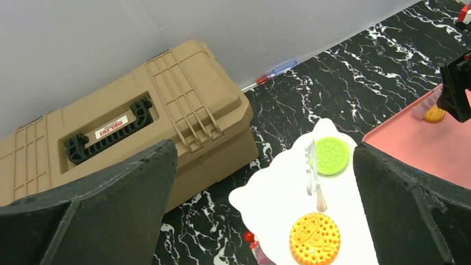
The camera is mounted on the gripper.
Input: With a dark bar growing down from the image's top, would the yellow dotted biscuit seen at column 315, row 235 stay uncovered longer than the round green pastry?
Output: yes
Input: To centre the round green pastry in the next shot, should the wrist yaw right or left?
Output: right
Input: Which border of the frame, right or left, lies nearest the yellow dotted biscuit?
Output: right
